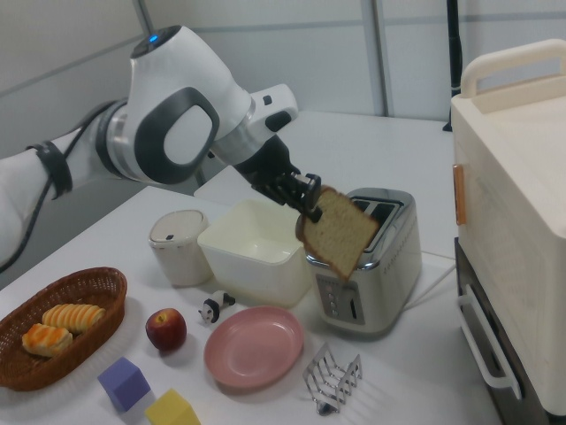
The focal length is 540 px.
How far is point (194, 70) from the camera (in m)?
0.609
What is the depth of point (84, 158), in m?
0.652
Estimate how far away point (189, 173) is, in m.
0.626
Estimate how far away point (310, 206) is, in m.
0.781
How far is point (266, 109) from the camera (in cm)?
67.3
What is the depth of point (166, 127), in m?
0.582
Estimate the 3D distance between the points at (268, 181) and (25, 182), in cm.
29.8
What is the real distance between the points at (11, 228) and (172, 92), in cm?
22.1
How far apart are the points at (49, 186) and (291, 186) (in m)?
0.312
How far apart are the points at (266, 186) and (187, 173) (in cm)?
17.9
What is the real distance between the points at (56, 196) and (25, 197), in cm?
5.2
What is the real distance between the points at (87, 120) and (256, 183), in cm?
23.2
